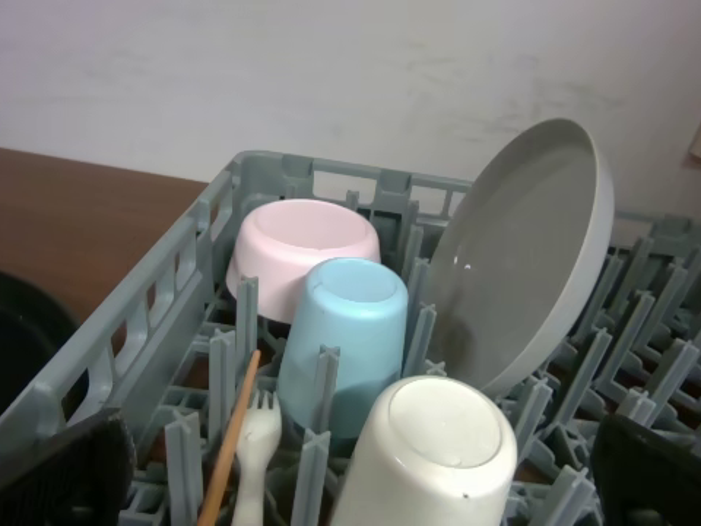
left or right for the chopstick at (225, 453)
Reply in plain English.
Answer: Relative to the end effector, the chopstick at (225, 453) falls on the left.
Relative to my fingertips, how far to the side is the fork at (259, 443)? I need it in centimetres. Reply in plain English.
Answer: Relative to the jaws, the side-to-side position of the fork at (259, 443) is 5 cm to the left.
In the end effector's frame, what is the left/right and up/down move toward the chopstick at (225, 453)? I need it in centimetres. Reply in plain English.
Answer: In the tool frame, pointing the fingers straight at the chopstick at (225, 453) calls for a shift of 6 cm to the left and 11 cm down.
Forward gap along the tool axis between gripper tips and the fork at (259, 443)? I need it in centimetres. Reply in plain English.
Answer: Looking down the gripper's axis, the fingertips are behind the fork at (259, 443) by 11 cm.
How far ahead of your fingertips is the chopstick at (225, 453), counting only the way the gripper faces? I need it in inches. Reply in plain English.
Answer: The along-axis distance from the fingertips to the chopstick at (225, 453) works out to 4 in.
